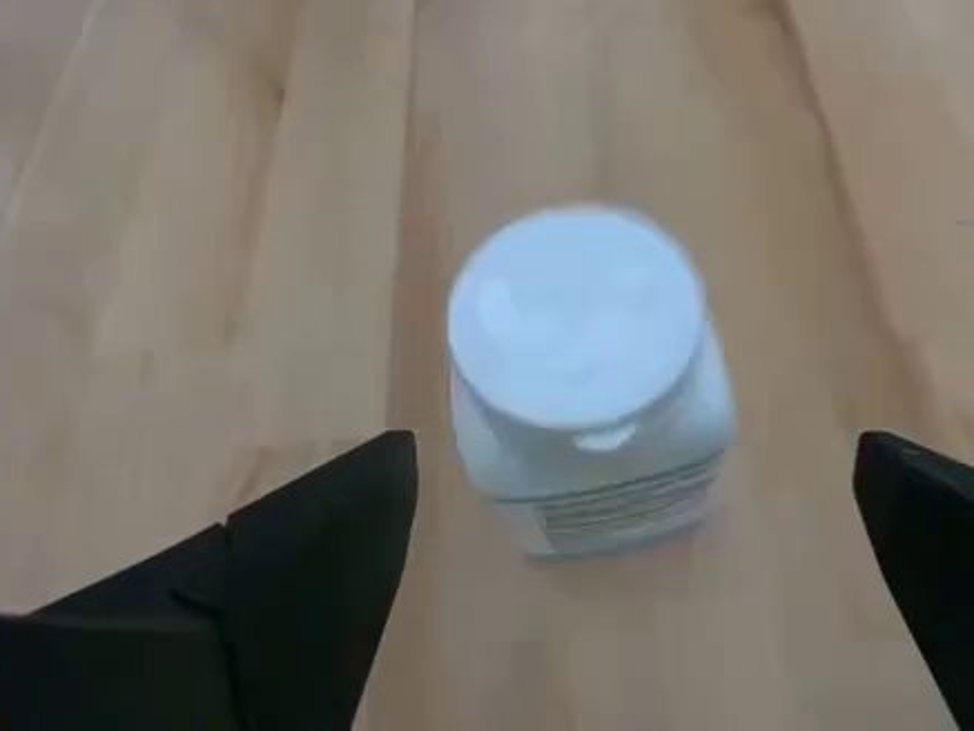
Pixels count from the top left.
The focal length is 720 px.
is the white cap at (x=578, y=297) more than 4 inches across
no

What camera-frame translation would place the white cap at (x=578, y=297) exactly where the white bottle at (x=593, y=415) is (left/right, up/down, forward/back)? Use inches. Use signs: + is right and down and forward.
0.1, 0.7, -0.3

